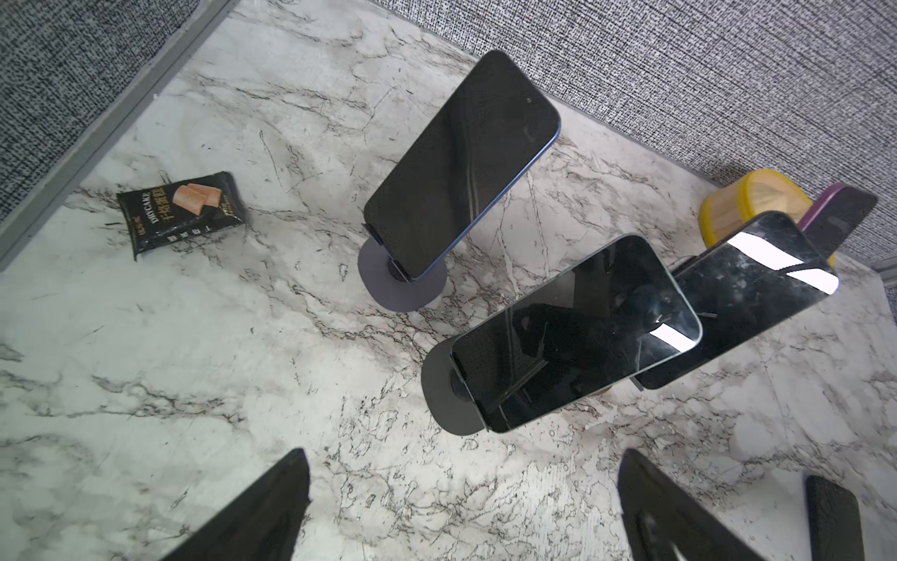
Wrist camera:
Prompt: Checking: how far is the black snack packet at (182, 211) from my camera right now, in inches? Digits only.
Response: 9.5

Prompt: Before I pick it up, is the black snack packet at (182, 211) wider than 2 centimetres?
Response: Yes

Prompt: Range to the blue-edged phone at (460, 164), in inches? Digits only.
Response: 8.4

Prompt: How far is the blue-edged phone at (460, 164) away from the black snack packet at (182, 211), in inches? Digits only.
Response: 8.6

